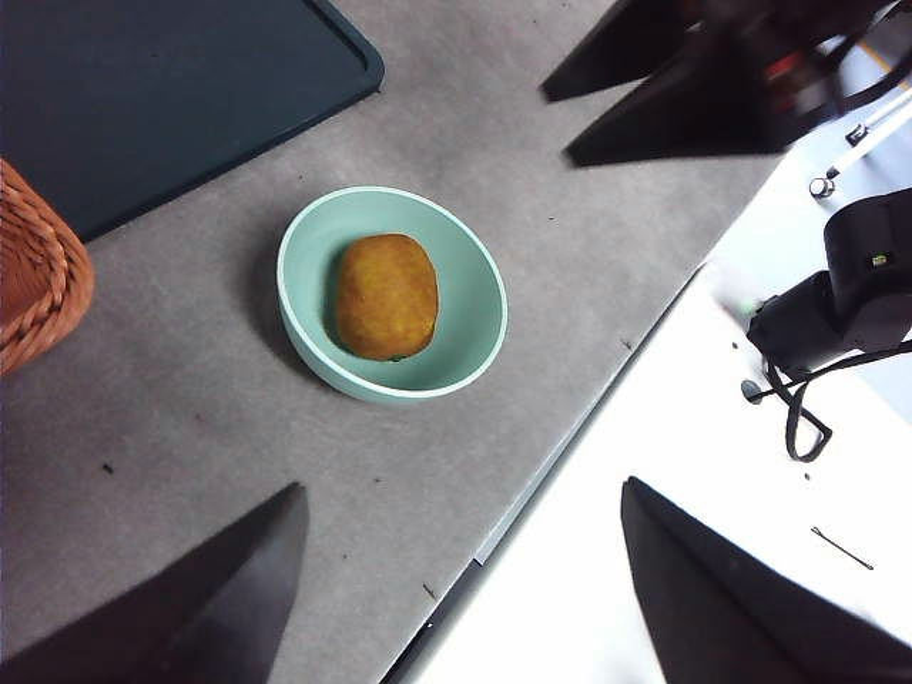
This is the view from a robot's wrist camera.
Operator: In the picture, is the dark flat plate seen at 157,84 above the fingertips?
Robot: yes
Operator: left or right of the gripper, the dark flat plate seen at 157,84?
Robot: left
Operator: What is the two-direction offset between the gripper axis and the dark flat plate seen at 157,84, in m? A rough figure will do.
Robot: left: 0.18, up: 0.08
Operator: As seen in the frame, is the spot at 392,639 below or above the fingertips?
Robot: below
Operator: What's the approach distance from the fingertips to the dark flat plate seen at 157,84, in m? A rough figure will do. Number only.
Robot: 0.30
